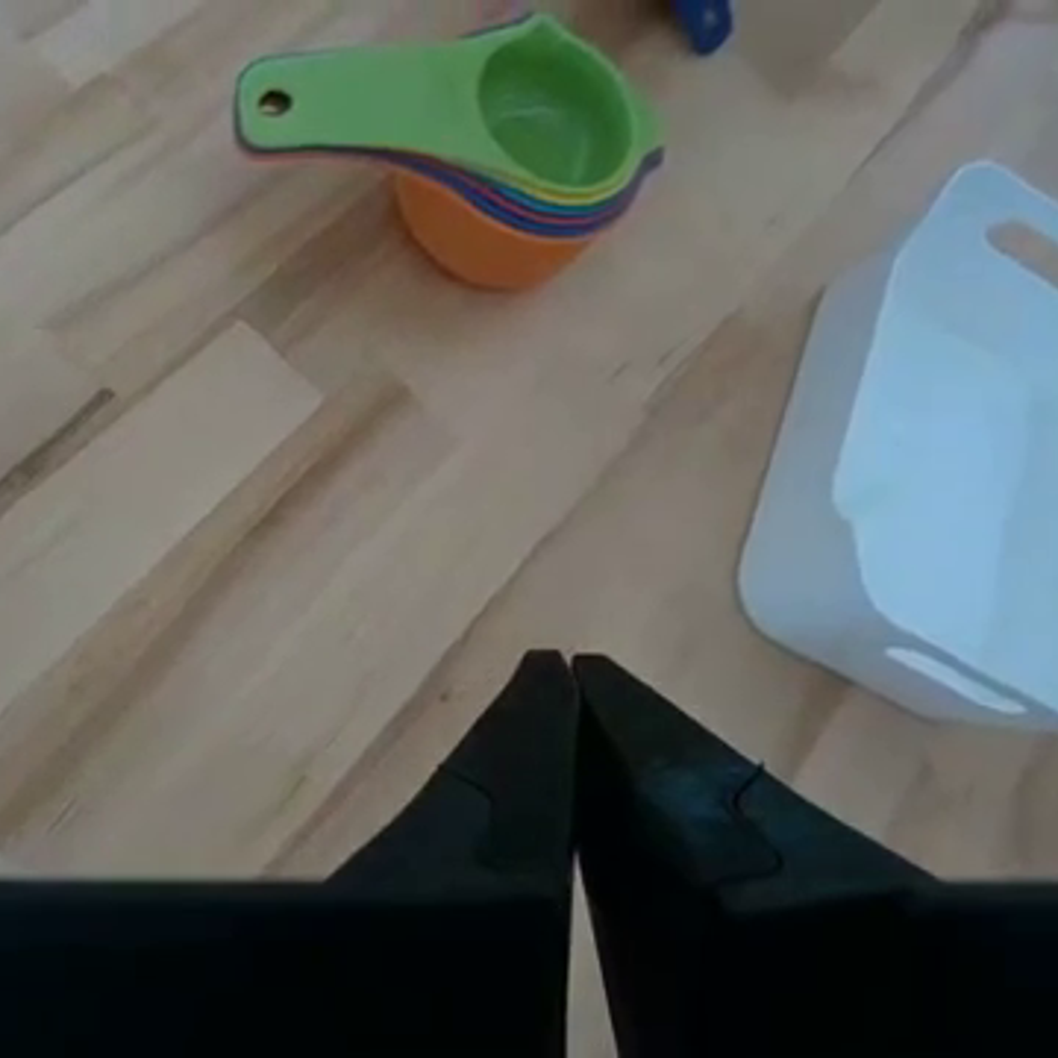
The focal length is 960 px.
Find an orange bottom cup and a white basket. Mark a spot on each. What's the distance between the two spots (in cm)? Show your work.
Orange bottom cup: pixel (492, 254), depth ≈ 33.4 cm
White basket: pixel (962, 553), depth ≈ 42.4 cm
Difference across the image ≈ 23.6 cm
Depth difference = 42.4 - 33.4 = 9.0 cm
Straight-line distance = √(difference across the image² + depth difference²) = √(23.6² + 9.0²) = 25.3 cm
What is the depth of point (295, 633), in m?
0.32
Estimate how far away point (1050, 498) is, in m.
0.43
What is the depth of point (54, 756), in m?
0.29
